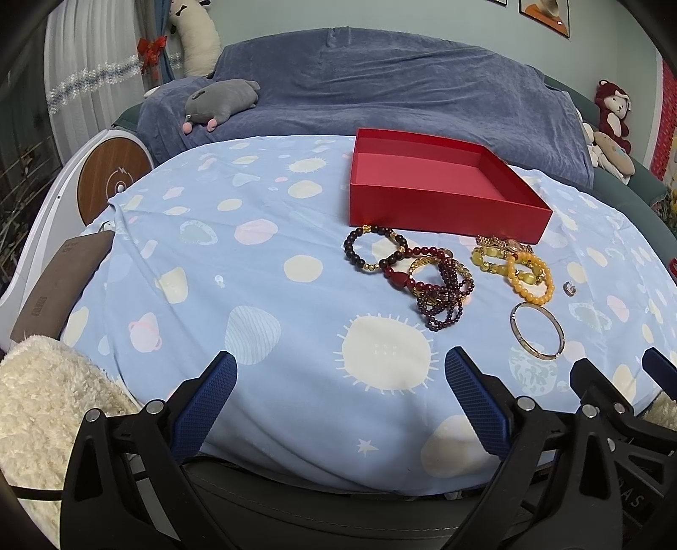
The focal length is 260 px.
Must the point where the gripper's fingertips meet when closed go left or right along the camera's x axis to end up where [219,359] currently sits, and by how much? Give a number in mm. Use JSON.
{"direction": "left", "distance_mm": 50}

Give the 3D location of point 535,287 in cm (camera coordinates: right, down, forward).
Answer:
(19.6, 1.3, 20.6)

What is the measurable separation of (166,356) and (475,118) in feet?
4.65

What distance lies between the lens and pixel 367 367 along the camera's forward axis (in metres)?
0.16

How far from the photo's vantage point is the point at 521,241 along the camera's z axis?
25.6 cm

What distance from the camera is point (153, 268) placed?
22.4cm

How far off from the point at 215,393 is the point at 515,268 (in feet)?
0.91

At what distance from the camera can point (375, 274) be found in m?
0.22

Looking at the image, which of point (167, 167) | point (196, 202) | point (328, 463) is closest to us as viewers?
point (328, 463)

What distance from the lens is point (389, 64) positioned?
1.01 metres

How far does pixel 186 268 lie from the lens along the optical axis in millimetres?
226

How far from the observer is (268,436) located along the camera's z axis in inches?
5.04

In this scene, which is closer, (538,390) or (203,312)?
(538,390)

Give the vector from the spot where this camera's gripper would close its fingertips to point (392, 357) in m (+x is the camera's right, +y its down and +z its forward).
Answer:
(0.035, 0.020, 0.035)

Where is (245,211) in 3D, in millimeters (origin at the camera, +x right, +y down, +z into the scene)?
(-115, -78, 298)

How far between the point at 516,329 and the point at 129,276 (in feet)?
1.17

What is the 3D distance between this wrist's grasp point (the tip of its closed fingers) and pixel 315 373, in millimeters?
42

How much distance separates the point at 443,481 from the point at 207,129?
1.26m

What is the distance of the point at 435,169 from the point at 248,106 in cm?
114.5

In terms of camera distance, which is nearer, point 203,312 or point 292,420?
point 292,420

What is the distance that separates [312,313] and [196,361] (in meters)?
0.09

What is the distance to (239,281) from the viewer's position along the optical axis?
214mm

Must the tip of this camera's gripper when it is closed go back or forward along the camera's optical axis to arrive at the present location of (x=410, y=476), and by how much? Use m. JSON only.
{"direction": "back", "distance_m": 0.020}

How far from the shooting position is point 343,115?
899 mm

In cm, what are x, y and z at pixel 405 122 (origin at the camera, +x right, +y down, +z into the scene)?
(25.6, -58.6, 85.8)

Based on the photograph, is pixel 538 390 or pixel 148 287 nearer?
pixel 538 390

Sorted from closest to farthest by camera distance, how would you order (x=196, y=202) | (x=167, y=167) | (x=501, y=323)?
(x=501, y=323) < (x=196, y=202) < (x=167, y=167)
